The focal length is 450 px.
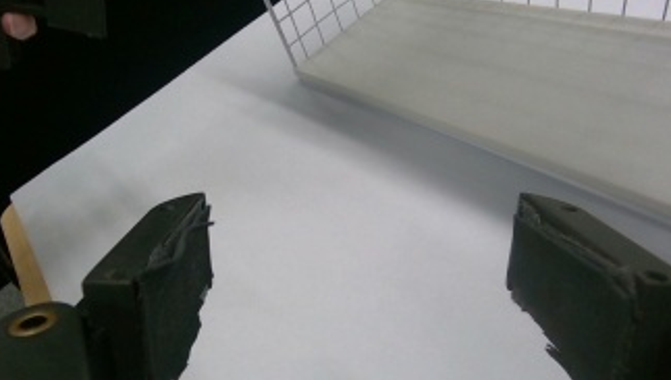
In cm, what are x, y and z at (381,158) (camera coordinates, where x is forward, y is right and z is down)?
(34.9, 3.5, -2.4)

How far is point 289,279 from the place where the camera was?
300 mm

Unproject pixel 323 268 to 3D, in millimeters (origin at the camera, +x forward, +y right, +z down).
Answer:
(297, -8, 52)

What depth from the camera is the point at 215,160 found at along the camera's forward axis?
414 mm

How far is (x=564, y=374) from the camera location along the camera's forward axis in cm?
21.3

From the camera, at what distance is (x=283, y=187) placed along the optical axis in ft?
1.188

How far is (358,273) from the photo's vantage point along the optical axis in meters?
0.286

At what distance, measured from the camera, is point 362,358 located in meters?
0.249

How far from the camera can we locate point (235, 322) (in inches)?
11.46

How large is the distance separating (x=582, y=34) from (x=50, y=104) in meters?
0.984

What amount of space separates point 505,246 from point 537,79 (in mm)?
137

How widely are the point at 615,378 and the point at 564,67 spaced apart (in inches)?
12.18

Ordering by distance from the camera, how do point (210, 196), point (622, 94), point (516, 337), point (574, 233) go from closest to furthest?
point (574, 233) < point (516, 337) < point (622, 94) < point (210, 196)

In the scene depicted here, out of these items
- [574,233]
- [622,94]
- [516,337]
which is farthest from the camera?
[622,94]

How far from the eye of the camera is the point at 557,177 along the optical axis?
28.1 centimetres

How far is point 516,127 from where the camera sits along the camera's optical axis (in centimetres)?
30.8

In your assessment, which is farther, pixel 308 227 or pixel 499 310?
pixel 308 227

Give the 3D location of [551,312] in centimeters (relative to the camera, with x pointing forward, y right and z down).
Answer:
(8.6, 4.1, 2.3)

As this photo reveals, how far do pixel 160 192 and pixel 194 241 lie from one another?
1.142 feet

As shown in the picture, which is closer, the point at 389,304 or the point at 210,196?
the point at 389,304

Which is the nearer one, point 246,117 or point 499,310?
point 499,310

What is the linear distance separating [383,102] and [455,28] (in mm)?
106

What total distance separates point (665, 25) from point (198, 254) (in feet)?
1.219
